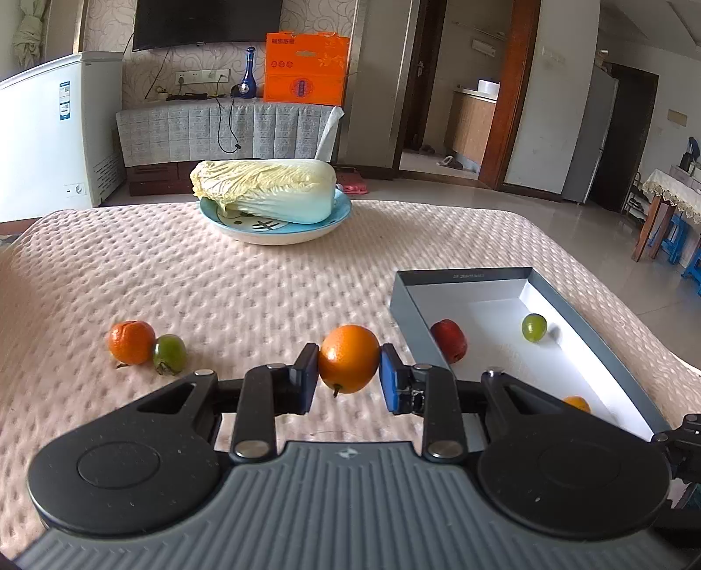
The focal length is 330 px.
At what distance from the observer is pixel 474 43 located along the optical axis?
270.9cm

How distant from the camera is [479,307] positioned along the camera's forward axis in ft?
1.047

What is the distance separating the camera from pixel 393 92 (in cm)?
186.4

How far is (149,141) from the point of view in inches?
54.26

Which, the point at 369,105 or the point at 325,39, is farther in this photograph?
the point at 369,105

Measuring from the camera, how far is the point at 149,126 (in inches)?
52.40

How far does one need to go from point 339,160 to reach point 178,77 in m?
1.199

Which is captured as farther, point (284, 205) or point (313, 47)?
point (313, 47)

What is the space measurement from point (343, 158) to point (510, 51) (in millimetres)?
1674

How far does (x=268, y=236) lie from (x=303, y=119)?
1.383m

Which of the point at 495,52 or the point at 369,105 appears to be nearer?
the point at 369,105

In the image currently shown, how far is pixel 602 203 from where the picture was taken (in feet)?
10.020

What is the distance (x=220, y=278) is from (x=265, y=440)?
0.913 ft

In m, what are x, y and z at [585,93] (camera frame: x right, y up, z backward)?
(2.140, 1.641, -2.036)

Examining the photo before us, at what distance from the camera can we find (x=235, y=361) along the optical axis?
23.3cm

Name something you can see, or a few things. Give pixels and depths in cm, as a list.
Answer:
- tangerine (132, 342): 19.4 cm
- bench (219, 281): 31.1 cm
- green fruit (170, 353): 20.4 cm
- grey box (405, 303): 26.7 cm
- red fruit (449, 340): 23.9 cm

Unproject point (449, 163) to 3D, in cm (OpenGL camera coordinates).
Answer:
(95.5, 106.2, -291.1)

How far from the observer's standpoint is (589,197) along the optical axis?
10.172ft
